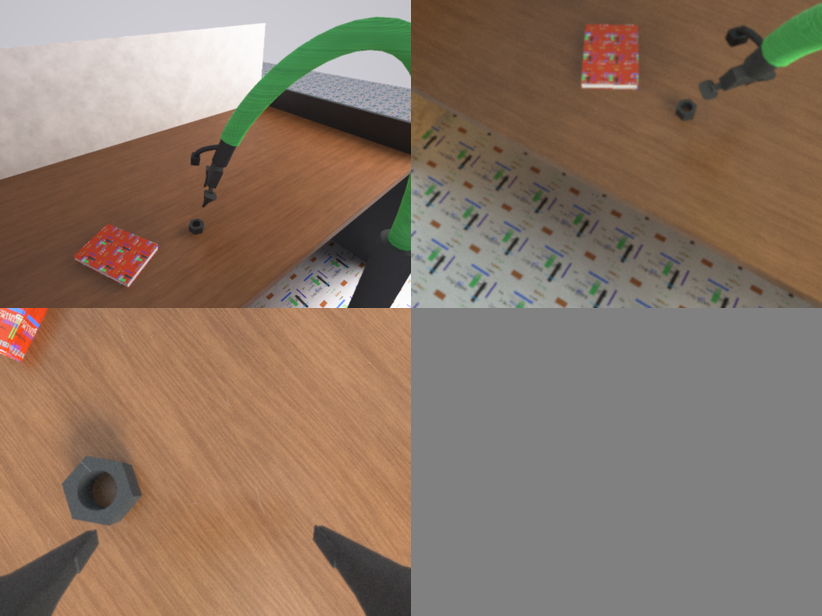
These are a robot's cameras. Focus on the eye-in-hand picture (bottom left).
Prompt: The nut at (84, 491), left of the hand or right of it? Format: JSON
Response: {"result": "left"}

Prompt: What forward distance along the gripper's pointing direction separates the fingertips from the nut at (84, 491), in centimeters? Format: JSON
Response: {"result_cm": 5.8}

